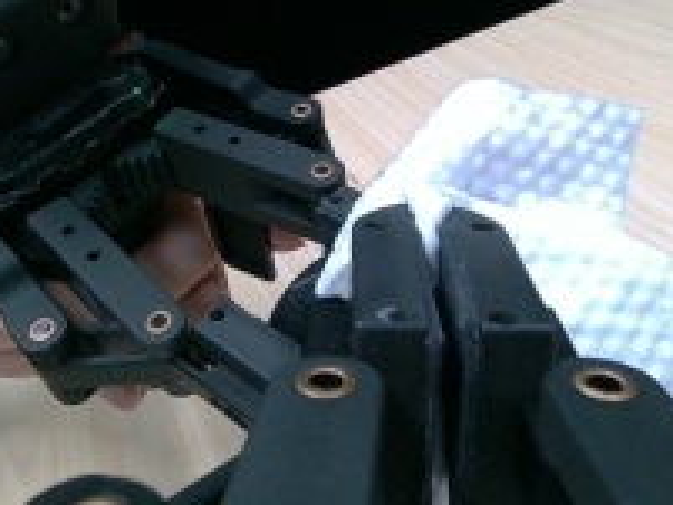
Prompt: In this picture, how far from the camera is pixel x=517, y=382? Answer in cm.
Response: roughly 7.0 cm

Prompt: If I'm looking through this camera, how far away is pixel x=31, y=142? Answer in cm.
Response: roughly 16.5 cm

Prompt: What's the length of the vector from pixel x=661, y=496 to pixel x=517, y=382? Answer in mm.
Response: roughly 20 mm

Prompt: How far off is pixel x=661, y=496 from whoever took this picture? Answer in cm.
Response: roughly 5.2 cm

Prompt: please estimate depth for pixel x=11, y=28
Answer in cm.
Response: roughly 14.3 cm

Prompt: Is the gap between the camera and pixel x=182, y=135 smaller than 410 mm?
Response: yes

